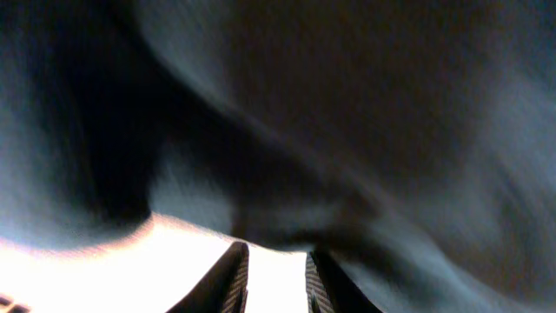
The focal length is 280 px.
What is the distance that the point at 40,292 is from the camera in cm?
27.0

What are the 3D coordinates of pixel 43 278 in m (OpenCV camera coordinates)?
(-0.205, 0.105, 0.243)

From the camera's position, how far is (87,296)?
0.757 ft

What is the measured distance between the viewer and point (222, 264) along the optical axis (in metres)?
0.075

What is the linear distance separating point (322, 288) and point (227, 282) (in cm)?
2.3

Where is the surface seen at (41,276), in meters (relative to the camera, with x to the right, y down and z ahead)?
(-0.205, 0.103, 0.241)

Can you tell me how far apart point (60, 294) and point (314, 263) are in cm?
28.8

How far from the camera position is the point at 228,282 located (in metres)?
0.067

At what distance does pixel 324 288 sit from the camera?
0.065 metres

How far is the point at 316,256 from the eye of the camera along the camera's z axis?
0.081m

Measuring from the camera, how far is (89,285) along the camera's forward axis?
0.703ft

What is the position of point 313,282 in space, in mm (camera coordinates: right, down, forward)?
(10, 36, 81)

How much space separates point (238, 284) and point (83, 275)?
0.187m

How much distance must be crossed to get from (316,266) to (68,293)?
271mm

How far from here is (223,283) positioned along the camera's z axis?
0.066 meters

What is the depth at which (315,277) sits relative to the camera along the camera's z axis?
77 millimetres
